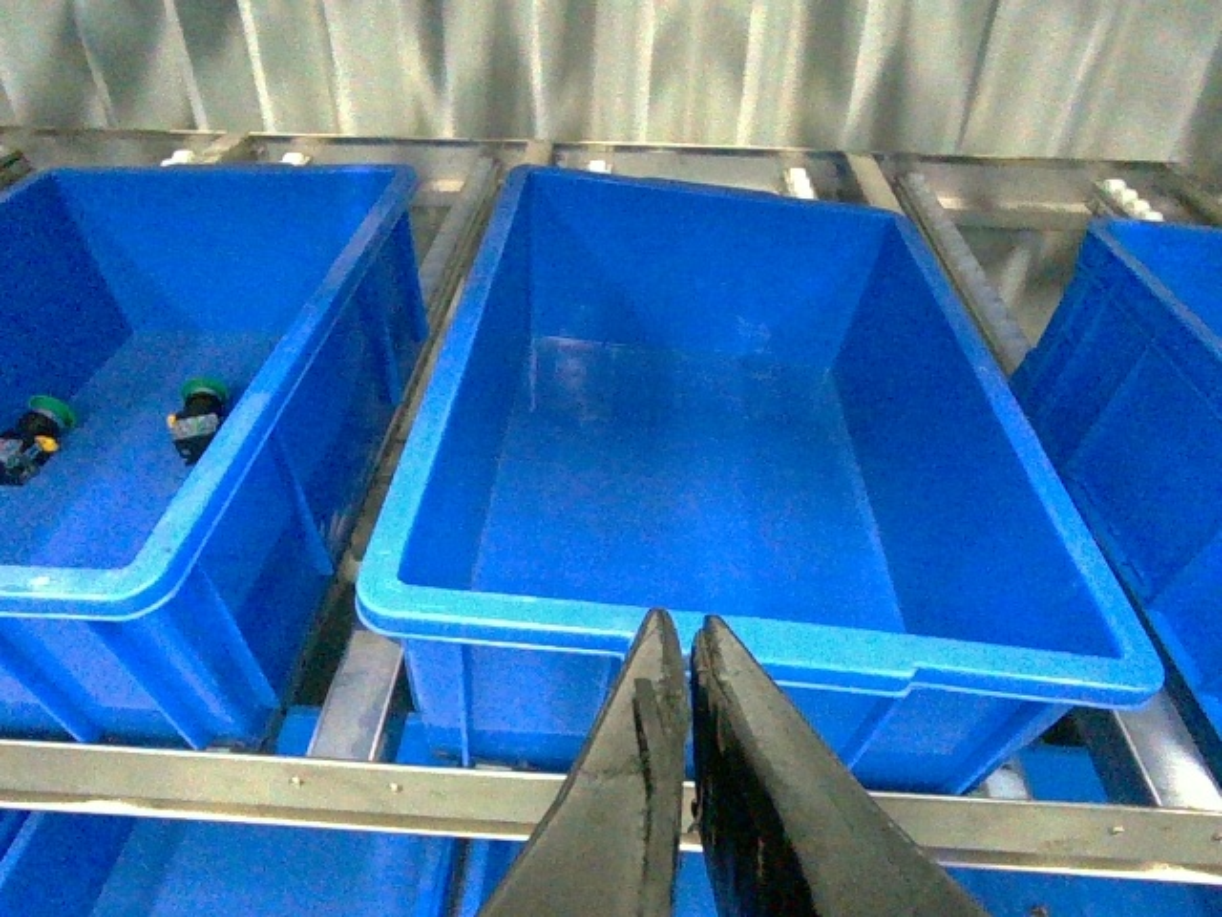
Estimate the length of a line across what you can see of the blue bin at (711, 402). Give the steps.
Real size ≈ 34.9 cm
Edges: (403, 460), (1068, 498)
Size in the image = sqrt((1068 - 403)^2 + (498 - 460)^2) = 666 px
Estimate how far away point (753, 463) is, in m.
0.651
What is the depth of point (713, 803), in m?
0.084
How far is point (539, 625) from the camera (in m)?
0.311
